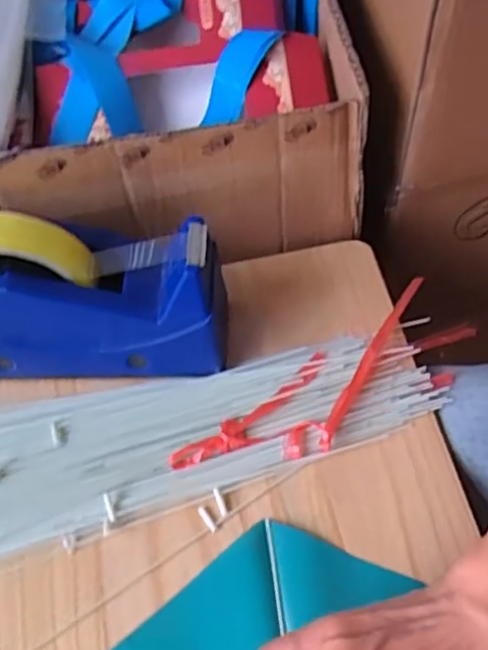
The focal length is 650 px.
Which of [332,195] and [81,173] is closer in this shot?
[81,173]

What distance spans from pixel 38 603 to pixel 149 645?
0.234 ft

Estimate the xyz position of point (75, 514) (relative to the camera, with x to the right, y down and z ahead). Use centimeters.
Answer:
(-10.3, 11.6, 38.6)

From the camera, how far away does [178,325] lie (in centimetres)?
39.5

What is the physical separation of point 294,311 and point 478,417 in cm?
15.4

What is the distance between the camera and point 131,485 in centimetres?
39.5

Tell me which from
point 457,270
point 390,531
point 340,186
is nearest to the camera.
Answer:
point 390,531

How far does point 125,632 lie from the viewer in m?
0.351

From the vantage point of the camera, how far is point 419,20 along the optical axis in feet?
1.423

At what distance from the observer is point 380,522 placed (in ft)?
1.257

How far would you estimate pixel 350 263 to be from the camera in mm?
505

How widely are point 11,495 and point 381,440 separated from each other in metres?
0.235

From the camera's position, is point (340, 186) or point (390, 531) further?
point (340, 186)

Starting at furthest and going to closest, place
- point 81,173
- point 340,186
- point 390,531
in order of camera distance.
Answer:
point 340,186
point 81,173
point 390,531

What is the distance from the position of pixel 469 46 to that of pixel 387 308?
17.8 cm

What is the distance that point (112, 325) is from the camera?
398 millimetres

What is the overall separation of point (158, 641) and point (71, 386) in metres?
0.179

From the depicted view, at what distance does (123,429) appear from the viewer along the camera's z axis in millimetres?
415

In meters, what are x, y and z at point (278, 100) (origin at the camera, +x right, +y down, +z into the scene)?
(0.024, -0.158, 0.480)

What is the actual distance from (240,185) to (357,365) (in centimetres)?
14.9

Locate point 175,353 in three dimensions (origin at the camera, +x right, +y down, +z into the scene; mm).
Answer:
(-44, 20, 419)

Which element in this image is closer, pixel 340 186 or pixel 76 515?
pixel 76 515

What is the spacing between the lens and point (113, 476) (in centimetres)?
39.8
